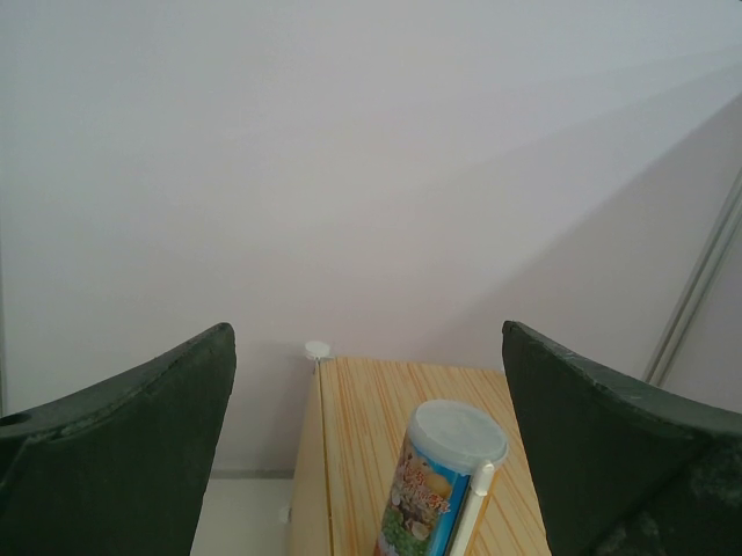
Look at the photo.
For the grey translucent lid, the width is 6 cm.
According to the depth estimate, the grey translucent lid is 28 cm from the camera.
